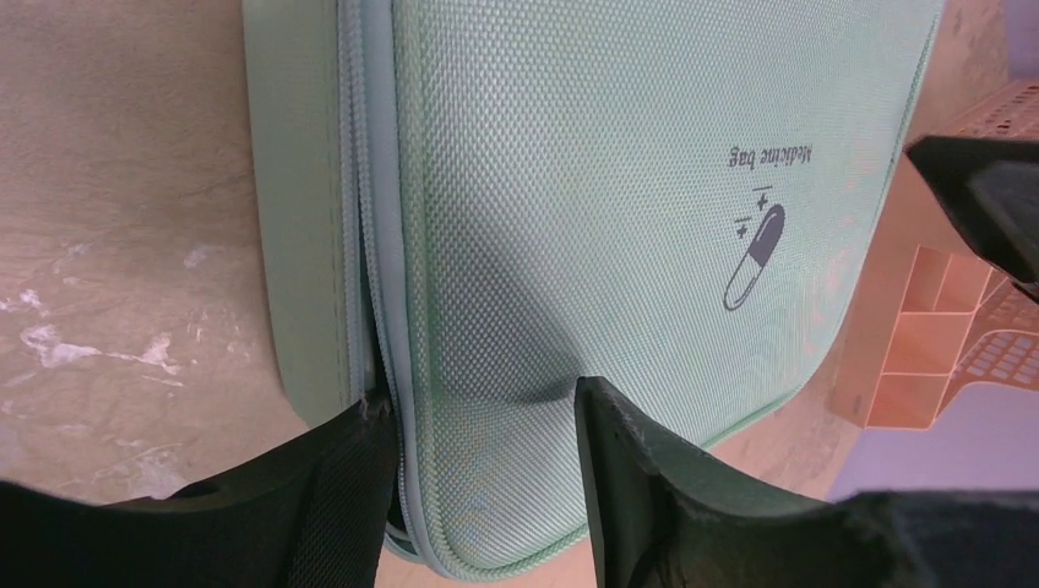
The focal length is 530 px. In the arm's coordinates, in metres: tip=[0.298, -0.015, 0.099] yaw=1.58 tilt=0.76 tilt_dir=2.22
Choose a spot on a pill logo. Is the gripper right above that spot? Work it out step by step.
Pill logo: at (755, 257)
Spot straight below the gripper: (499, 388)
Offset right in the image ~ 0.103 m
Offset up in the image ~ 0.021 m
Image right, in the arm's axes = (cos(yaw), sin(yaw)) = (cos(1.58), sin(1.58)) = (-0.009, 1.000)
Image up, in the arm's axes = (-sin(yaw), cos(yaw)) = (-1.000, -0.009)
Move = offset right * image right + offset up * image up = 0.103 * (-0.009, 1.000) + 0.021 * (-1.000, -0.009) = (-0.022, 0.103) m
New position = tip + move = (0.298, -0.015) + (-0.022, 0.103) = (0.276, 0.088) m
Length of the move = sqrt((-0.022)**2 + 0.103**2) = 0.105 m
Lined up (within 0.02 m)? 0.105 >= 0.02, so no
